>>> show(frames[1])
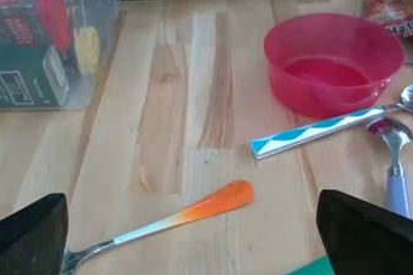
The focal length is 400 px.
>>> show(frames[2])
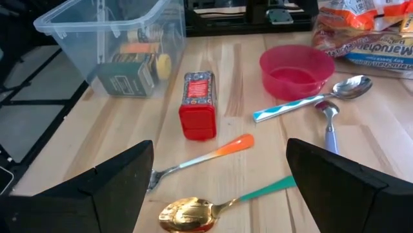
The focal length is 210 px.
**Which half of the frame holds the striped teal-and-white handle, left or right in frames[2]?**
right

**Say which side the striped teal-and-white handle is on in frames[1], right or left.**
right

